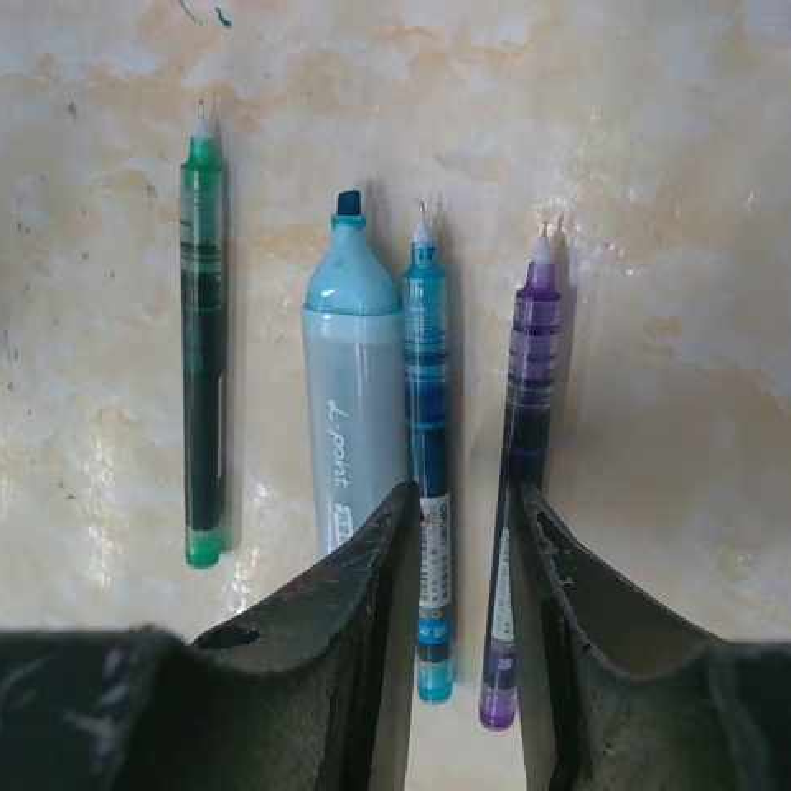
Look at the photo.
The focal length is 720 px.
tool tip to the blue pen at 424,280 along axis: 3.4 centimetres
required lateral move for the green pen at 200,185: left
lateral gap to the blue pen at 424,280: left by 0.8 centimetres
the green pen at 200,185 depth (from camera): 16.2 centimetres
